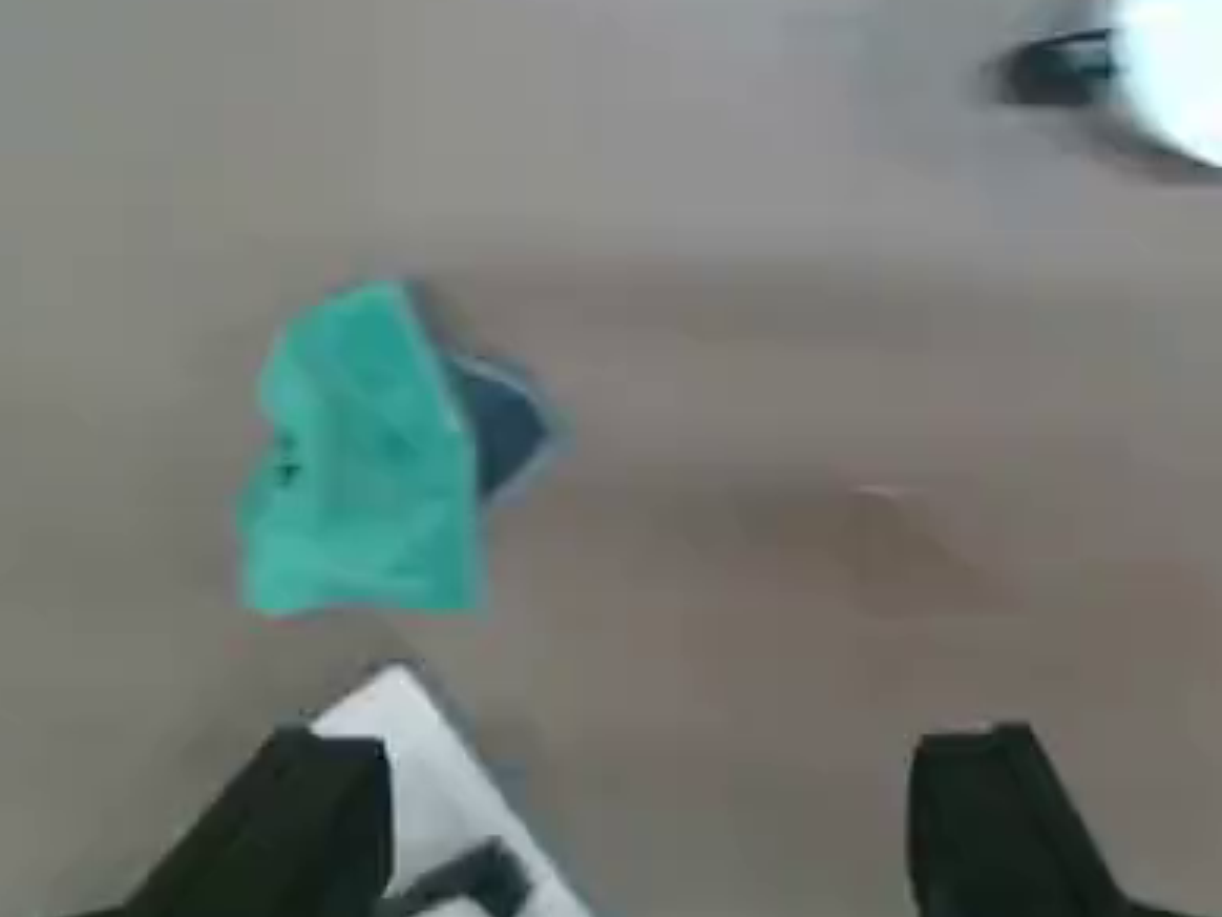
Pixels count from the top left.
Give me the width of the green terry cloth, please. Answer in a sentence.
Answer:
From the image, the width of the green terry cloth is estimated at 3.5 inches.
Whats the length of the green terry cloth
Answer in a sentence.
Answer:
Based on the photo, the length of the green terry cloth is estimated at 5.4 inches.
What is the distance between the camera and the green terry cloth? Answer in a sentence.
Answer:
From the lens, the green terry cloth is about 20.3 inches away.
